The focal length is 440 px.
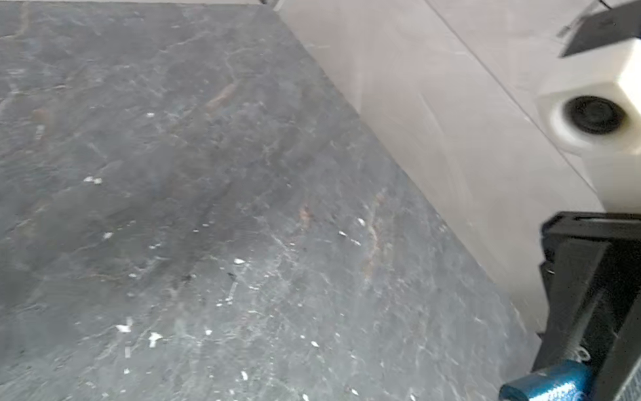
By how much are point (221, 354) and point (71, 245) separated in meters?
0.14

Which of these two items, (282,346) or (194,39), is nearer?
(282,346)

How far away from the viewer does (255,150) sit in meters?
0.53

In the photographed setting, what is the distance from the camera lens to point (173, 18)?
0.57 m

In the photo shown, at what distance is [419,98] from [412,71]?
0.141 ft

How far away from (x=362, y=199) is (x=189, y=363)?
1.099 feet

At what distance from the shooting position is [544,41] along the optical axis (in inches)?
24.61

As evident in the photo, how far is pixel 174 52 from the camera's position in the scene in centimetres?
53.9

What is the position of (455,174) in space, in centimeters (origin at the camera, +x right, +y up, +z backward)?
(22.3, 4.1, -74.9)

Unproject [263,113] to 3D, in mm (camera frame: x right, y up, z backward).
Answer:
(-77, 109, -582)

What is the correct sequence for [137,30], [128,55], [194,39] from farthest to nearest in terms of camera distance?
1. [194,39]
2. [137,30]
3. [128,55]

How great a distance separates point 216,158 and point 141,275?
0.17m

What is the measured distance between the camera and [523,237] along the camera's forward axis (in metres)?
0.72

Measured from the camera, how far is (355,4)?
2.463 ft

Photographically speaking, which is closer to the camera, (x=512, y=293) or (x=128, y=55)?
(x=128, y=55)

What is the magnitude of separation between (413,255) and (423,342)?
0.12 metres

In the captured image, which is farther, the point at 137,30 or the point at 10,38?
the point at 137,30

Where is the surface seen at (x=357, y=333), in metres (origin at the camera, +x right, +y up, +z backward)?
(0.038, -0.131, -0.473)

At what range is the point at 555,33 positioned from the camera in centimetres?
61.6

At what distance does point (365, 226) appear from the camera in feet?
1.92

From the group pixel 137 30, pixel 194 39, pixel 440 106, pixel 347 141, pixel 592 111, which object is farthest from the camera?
pixel 440 106

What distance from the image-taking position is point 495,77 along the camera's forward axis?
675mm

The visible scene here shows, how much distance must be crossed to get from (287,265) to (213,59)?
0.950 feet
